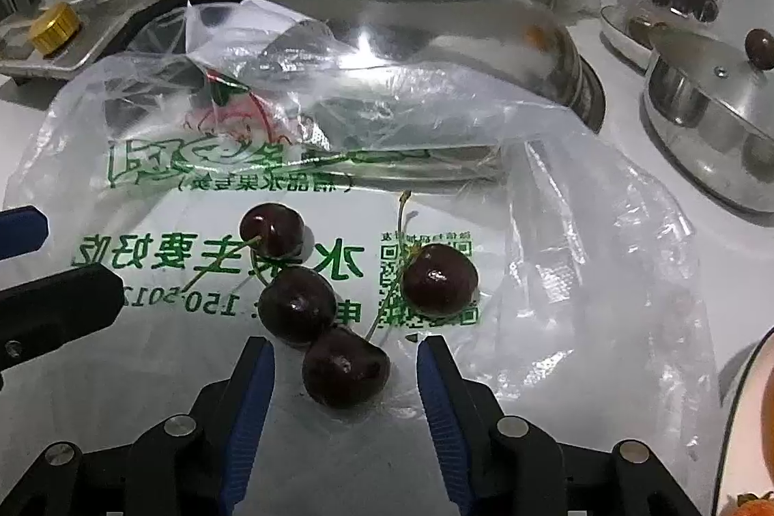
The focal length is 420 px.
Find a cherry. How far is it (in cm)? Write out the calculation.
Pixel: (345, 370)
Endpoints: (308, 349), (377, 393)
Apparent size = sqrt((377 - 308)^2 + (393 - 349)^2) = 82 px
Real size: about 2.6 cm
Distance from the camera = focal length * real size / apparent size = 420 * 2.6 / 82 = 13.3 cm
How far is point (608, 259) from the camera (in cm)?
11.5
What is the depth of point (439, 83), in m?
0.15
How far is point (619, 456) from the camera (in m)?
0.06
